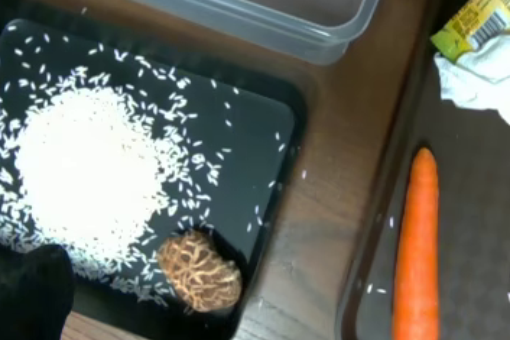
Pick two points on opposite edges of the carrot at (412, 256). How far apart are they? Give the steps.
Real size ≈ 2.6 cm
Edge pixels: (398, 256), (437, 256)
Size in the image = 437 − 398 = 39 px
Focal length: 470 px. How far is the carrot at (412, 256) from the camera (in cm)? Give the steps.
Depth = focal length × real size / size in the image = 470 × 2.6 / 39 = 31.3 cm
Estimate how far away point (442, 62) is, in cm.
33.2
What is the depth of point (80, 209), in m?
0.343
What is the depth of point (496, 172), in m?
0.341
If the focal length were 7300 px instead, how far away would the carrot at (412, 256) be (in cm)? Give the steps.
Depth = focal length × real size / size in the image = 7300 × 2.6 / 39 = 486.7 cm
